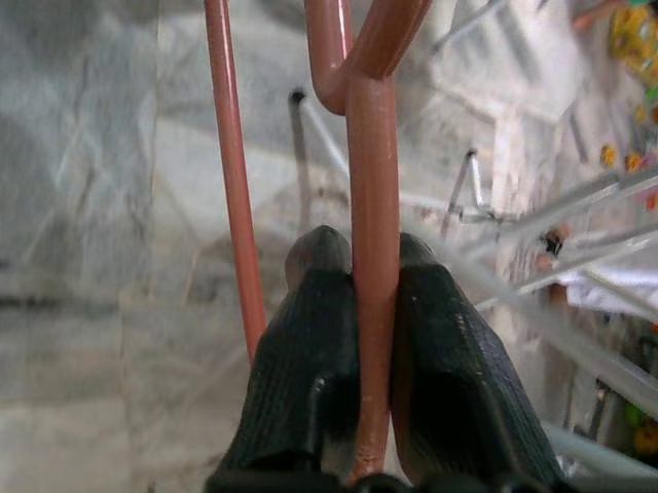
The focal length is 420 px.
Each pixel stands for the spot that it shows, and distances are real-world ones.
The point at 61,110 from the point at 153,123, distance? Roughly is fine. 13 cm
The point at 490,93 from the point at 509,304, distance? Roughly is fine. 92 cm
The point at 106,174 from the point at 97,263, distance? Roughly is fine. 15 cm
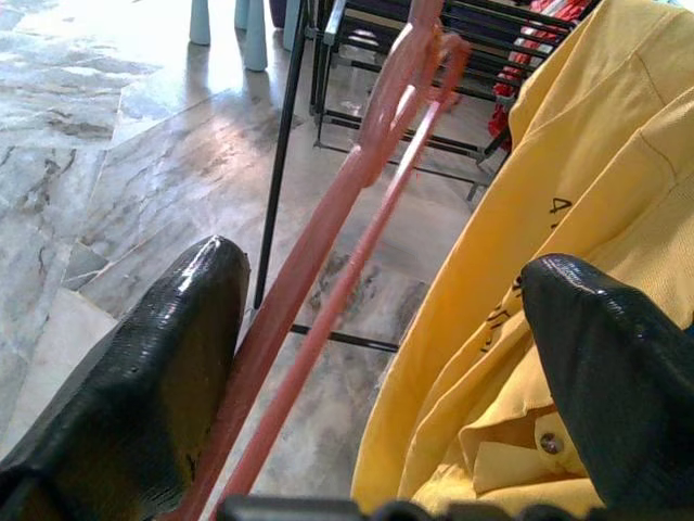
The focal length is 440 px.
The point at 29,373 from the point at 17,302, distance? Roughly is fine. 16 cm
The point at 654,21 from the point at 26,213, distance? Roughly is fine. 112 cm
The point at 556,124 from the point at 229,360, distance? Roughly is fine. 28 cm
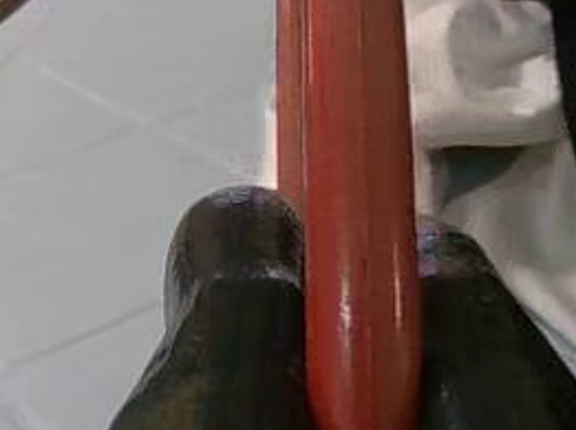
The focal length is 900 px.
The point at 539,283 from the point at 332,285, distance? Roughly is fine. 16 cm
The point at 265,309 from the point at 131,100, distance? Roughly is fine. 32 cm
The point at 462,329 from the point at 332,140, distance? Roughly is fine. 2 cm
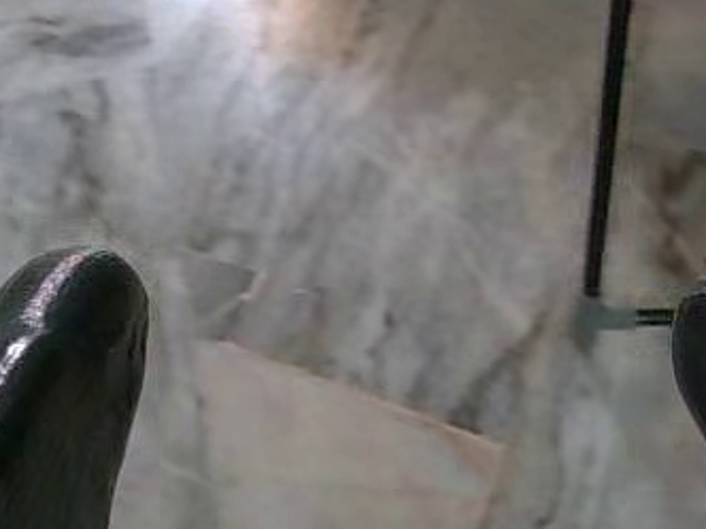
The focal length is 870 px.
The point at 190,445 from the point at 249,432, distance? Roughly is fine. 6 cm
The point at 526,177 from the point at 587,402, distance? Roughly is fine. 29 cm
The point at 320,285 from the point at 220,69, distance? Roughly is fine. 37 cm
